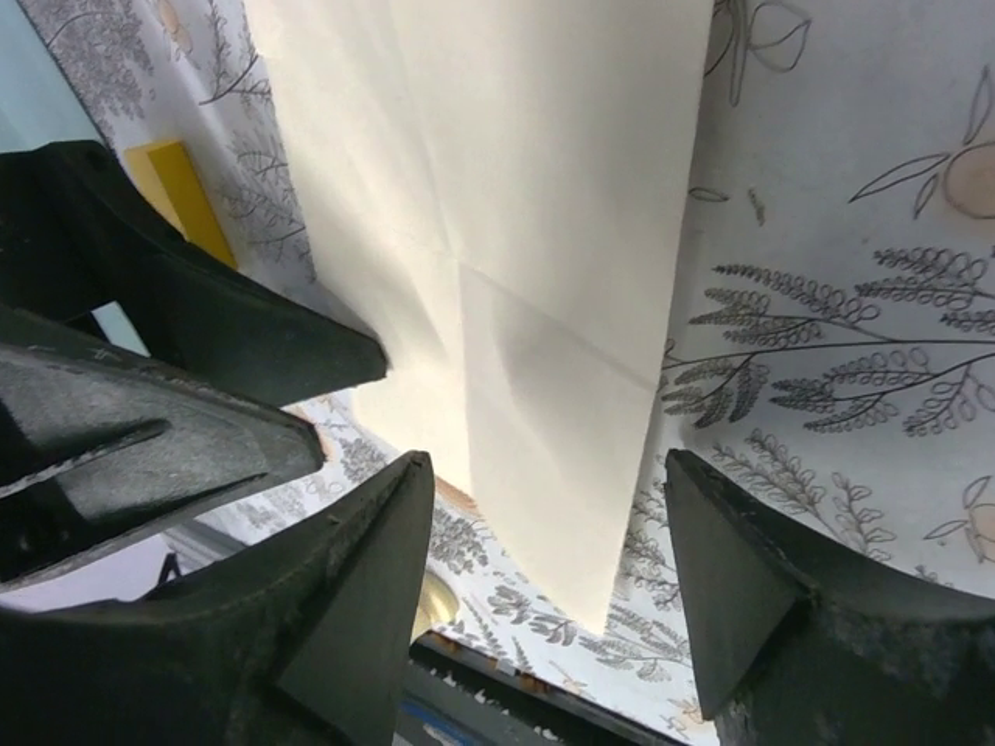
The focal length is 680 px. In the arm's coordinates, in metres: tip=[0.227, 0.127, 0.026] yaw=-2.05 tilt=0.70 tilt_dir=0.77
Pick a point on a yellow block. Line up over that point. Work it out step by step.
Yellow block: pixel (160, 167)
Going straight down, the gripper lands at: (608, 410)
Error right in the image ≈ -0.183 m
Error up in the image ≈ 0.022 m
Image right, in the arm's axes = (cos(yaw), sin(yaw)) = (cos(-2.05), sin(-2.05)) = (-0.461, -0.887)
Image up, in the arm's axes = (-sin(yaw), cos(yaw)) = (0.887, -0.461)
Move = error right * image right + error up * image up = -0.183 * (-0.461, -0.887) + 0.022 * (0.887, -0.461) = (0.104, 0.152) m
New position = tip + move = (0.227, 0.127) + (0.104, 0.152) = (0.331, 0.279) m
Distance to move = sqrt(0.104^2 + 0.152^2) = 0.184 m
Lined up before the move (within 0.02 m)? 0.184 >= 0.02, so no
